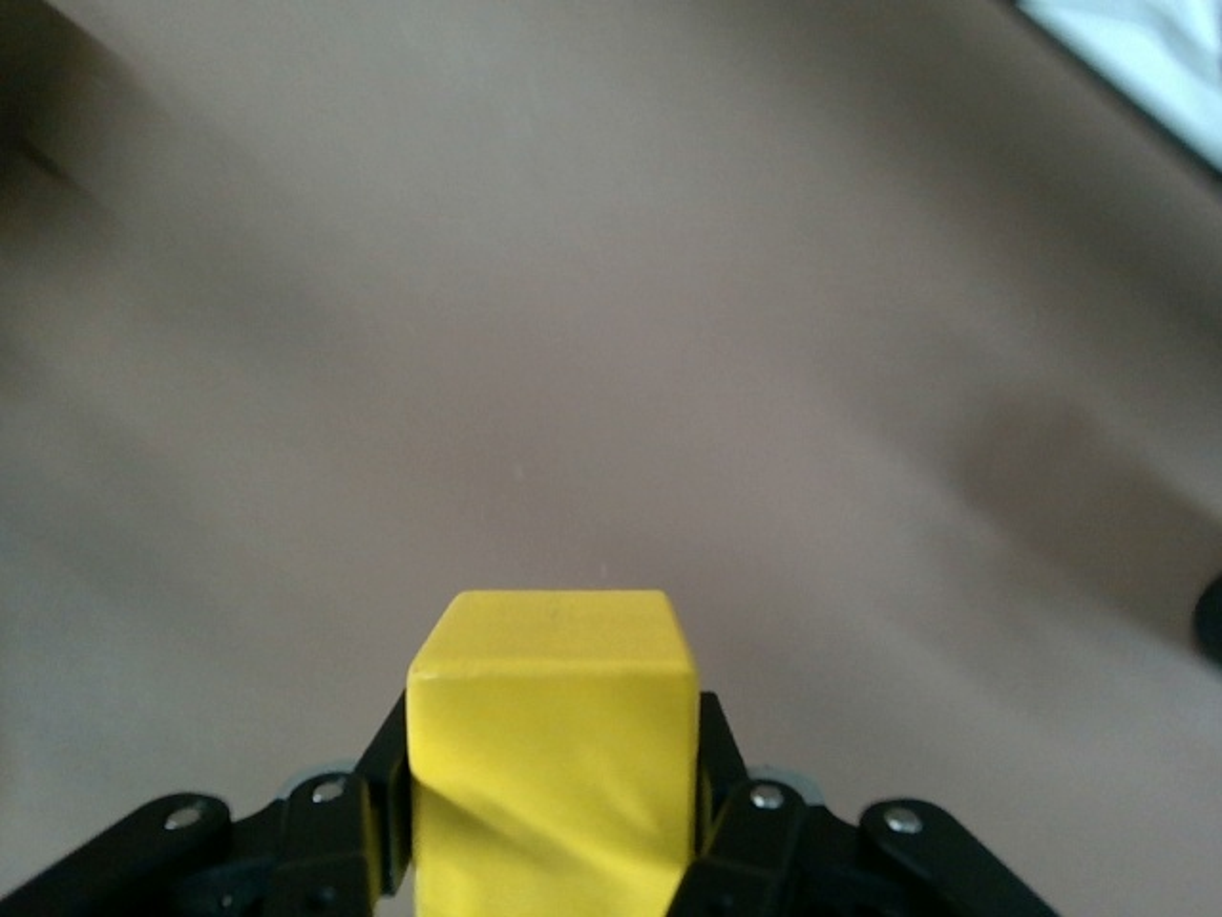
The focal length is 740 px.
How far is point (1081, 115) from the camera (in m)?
0.485
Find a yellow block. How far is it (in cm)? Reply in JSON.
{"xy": [554, 702], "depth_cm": 13.0}
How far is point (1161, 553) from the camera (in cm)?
53.2
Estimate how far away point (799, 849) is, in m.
0.103
